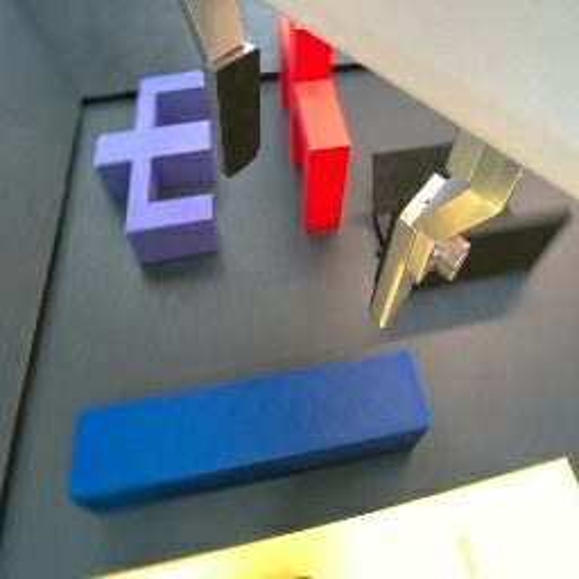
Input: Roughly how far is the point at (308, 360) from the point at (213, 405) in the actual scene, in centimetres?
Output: 7.9 centimetres
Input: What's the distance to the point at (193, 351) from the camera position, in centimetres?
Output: 25.9 centimetres
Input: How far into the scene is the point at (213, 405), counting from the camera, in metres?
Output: 0.204 metres
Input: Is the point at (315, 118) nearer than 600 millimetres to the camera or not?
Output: Yes
